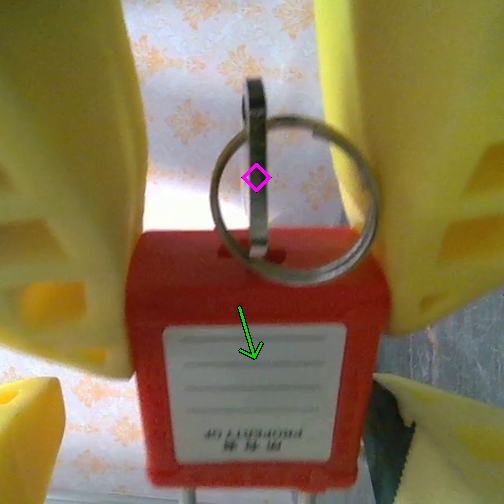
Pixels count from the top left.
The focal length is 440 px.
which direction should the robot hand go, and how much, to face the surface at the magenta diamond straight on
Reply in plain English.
Just 0.7 centimeters right and 5.2 centimeters up.
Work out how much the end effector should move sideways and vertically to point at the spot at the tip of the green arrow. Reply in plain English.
The move is 0.7 centimeters right and 2.8 centimeters up.
